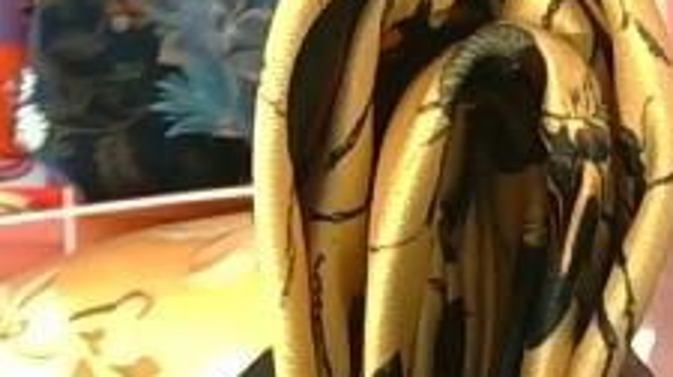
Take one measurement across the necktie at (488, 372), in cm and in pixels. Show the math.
Actual size ≈ 2.8 cm
Opposite edges: (279, 372), (617, 372)
Size in pixels = 617 - 279 = 338 px
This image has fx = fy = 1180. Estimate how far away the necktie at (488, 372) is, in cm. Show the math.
Depth = focal length * actual size / size in pixels = 1180 * 2.8 / 338 = 9.8 cm
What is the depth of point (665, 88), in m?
0.097
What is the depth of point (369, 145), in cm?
10.2
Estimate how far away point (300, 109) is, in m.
0.099
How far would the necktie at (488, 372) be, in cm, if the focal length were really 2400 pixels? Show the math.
Depth = focal length * actual size / size in pixels = 2400 * 2.8 / 338 = 19.9 cm
